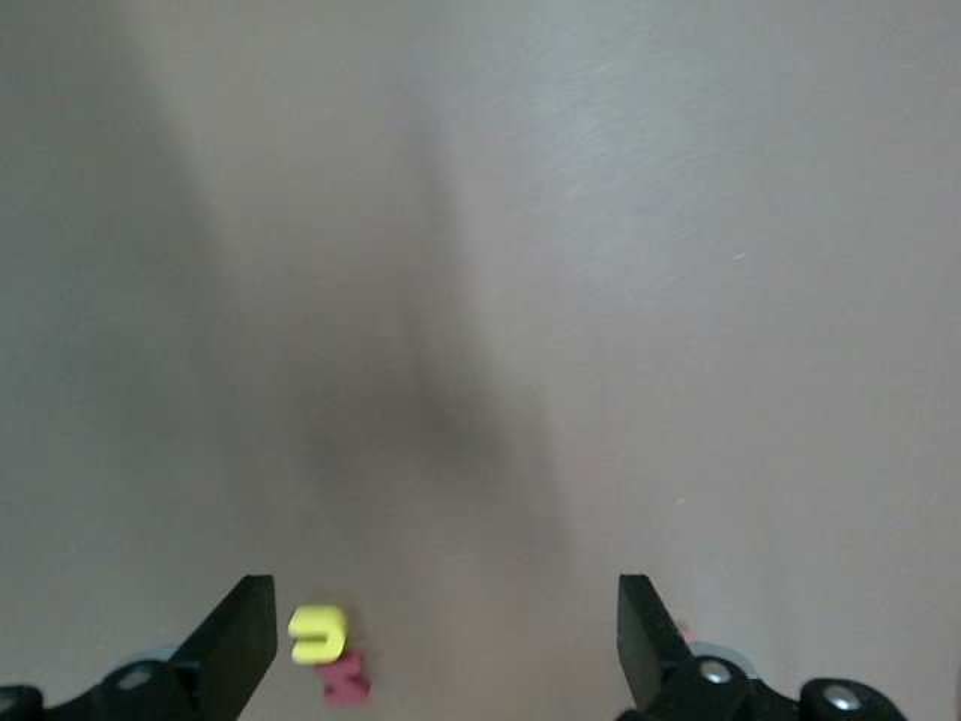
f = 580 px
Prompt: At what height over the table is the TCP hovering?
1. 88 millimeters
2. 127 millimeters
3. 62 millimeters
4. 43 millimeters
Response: 1. 88 millimeters

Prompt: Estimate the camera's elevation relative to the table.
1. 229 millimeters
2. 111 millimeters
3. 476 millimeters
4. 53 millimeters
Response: 1. 229 millimeters

